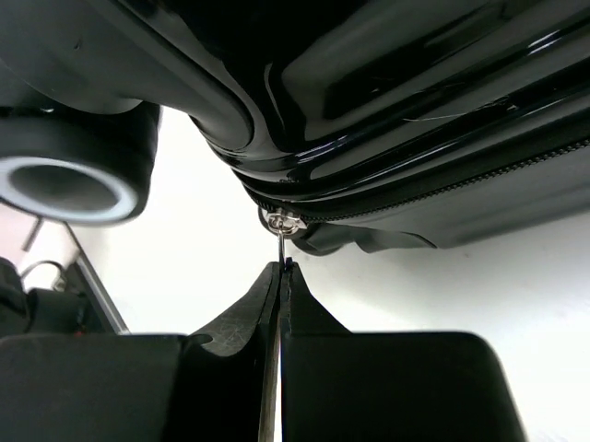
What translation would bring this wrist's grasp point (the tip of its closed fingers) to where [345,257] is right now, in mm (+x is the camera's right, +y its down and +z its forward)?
(40, 5, 111)

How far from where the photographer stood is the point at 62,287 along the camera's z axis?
521 millimetres

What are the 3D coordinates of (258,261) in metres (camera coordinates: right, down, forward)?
(-0.032, 0.032, 0.309)

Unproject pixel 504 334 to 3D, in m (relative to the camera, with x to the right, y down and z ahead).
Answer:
(0.109, 0.058, 0.189)

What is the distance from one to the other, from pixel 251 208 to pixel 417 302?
0.17 metres

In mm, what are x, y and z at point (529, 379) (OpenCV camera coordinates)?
(115, 77, 177)

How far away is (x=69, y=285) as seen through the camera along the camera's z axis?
0.51 meters

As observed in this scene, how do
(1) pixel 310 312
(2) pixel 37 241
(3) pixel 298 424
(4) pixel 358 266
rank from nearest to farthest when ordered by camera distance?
(3) pixel 298 424 < (1) pixel 310 312 < (4) pixel 358 266 < (2) pixel 37 241

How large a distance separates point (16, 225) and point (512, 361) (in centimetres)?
77.9

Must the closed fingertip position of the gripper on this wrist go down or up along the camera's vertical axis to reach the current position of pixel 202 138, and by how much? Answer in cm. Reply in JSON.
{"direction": "up", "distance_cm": 11.6}

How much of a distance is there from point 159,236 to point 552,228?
1.200 ft

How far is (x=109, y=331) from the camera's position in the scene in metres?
0.41

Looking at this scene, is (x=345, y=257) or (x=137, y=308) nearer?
(x=345, y=257)

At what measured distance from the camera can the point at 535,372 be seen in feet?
0.58

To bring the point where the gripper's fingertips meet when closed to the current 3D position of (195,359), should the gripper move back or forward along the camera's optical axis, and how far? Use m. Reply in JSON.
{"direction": "back", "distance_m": 0.111}

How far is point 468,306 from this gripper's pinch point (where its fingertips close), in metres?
0.12

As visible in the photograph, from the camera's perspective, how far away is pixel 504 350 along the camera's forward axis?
0.19 m

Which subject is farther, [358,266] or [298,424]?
[358,266]

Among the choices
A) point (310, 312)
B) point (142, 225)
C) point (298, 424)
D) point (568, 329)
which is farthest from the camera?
point (142, 225)

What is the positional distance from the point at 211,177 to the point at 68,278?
302 millimetres

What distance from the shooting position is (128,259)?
44.0cm

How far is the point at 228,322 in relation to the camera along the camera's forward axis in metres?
0.09

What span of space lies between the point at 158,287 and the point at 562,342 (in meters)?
0.35

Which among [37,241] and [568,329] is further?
[37,241]

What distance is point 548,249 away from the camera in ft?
0.62

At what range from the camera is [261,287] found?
0.369 ft

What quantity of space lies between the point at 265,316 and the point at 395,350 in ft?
0.20
